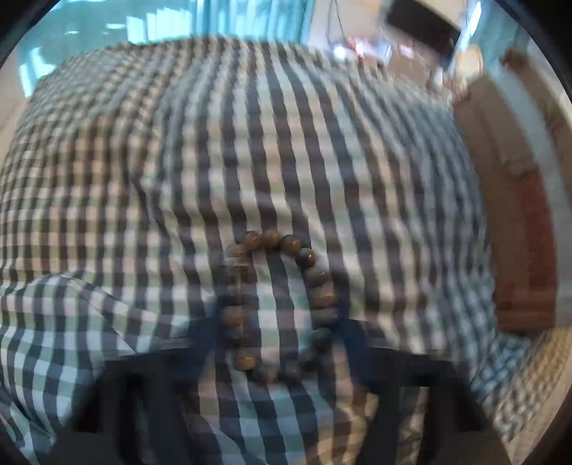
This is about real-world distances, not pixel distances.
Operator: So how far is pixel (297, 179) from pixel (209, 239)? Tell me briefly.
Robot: I get 67 millimetres.
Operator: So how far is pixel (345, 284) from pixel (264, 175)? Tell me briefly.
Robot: I get 84 millimetres.
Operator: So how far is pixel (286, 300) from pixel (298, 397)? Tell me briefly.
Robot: I get 52 millimetres.
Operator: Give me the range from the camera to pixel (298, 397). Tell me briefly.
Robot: The camera is 90 millimetres from pixel (298, 397).
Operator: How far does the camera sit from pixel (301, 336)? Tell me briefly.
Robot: The camera is 103 millimetres from pixel (301, 336).
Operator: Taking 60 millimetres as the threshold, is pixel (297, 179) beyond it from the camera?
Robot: Yes
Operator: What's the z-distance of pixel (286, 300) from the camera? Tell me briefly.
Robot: About 112 millimetres from the camera.
